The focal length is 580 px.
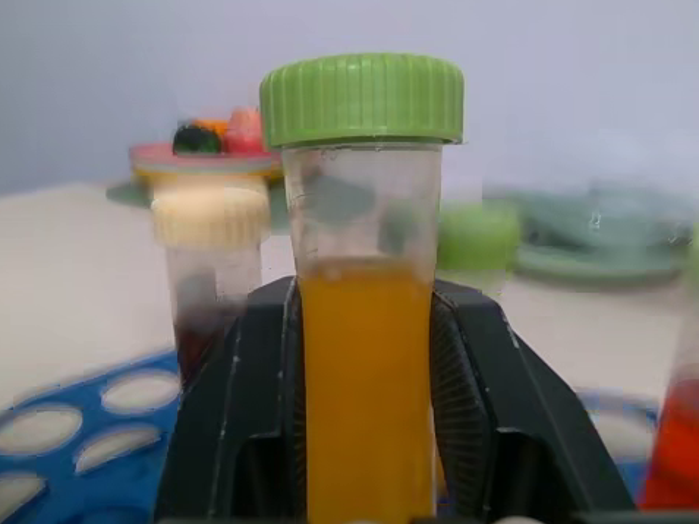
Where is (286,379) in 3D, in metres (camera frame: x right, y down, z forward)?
(-0.008, 0.014, 0.069)

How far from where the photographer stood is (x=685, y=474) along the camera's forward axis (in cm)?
14.6

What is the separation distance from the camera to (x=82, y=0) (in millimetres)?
836

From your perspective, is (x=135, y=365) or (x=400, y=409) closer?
(x=400, y=409)

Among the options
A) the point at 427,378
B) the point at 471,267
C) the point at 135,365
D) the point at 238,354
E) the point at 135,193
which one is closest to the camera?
the point at 238,354

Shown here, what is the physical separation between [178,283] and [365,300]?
0.306 ft

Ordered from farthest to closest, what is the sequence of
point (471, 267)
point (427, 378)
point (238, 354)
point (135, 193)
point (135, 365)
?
1. point (135, 193)
2. point (135, 365)
3. point (471, 267)
4. point (427, 378)
5. point (238, 354)

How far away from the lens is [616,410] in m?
0.213

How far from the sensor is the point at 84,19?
84.5cm

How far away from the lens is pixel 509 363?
7.3 centimetres

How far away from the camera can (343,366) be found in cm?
8.9

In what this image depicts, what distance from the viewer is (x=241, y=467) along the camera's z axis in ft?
0.199

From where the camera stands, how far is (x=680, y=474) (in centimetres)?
14.8

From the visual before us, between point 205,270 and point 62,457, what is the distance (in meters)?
0.069

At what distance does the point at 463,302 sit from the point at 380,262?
0.59 inches

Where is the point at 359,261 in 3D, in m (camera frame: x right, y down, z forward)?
(0.002, 0.000, 0.086)

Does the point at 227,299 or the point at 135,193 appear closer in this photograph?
the point at 227,299

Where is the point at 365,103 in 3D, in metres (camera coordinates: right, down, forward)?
(0.002, -0.021, 0.079)

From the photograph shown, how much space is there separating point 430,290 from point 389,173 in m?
0.021

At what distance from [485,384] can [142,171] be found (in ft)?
2.068

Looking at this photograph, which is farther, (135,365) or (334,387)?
(135,365)

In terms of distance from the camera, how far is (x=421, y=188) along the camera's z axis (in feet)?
0.287

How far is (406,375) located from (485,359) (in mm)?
20
